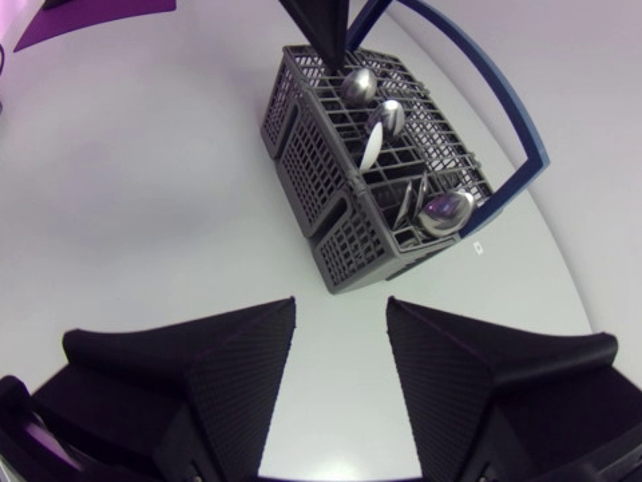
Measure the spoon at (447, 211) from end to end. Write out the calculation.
Physical size ≈ 3.8 cm
Edges: (427, 232), (467, 192)
Apparent size = √((467 − 427)² + (232 − 192)²) = 57 px
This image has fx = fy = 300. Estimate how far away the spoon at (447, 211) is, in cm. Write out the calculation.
Distance = focal length × physical size / apparent size = 300 × 3.8 / 57 = 20.0 cm
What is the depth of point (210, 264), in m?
0.251
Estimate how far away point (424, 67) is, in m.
0.604
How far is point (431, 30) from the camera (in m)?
0.629
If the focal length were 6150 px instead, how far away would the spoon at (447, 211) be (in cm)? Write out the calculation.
Distance = focal length × physical size / apparent size = 6150 × 3.8 / 57 = 410.0 cm
